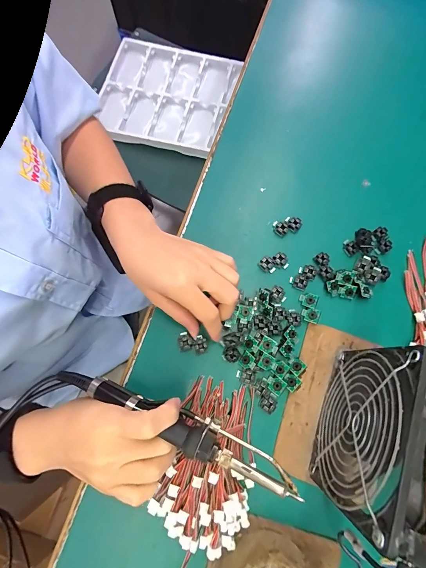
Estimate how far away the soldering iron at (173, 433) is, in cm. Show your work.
Opposite edges: (56, 374), (292, 483)
True size across the line of sight ≈ 20.9 cm
Size in pixels = √((292 - 56)² + (483 - 374)²) = 260 px
Focal length ≈ 290 px
Distance from the camera = focal length · true size / size in pixels = 290 · 20.9 / 260 = 23.3 cm
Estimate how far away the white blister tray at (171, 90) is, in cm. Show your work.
Opposite edges: (103, 84), (225, 111)
True size across the line of sight ≈ 30.3 cm
Size in pixels = √((225 - 103)² + (111 - 84)²) = 125 px
Distance from the camera = focal length · true size / size in pixels = 290 · 30.3 / 125 = 70.3 cm
